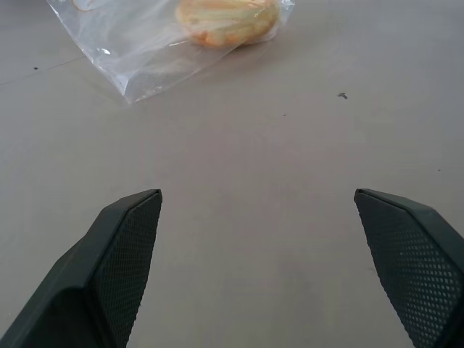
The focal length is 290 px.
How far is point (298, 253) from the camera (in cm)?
13.3
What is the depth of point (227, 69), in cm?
24.7
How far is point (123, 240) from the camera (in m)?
0.07
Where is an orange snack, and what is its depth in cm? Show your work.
Pixel: (214, 23)
Endpoints: (180, 23), (275, 23)
Size in pixels = 275 − 180 = 95 px
Actual size ≈ 8.4 cm
Depth = focal length × actual size / size in pixels = 290 × 8.4 / 95 = 25.6 cm
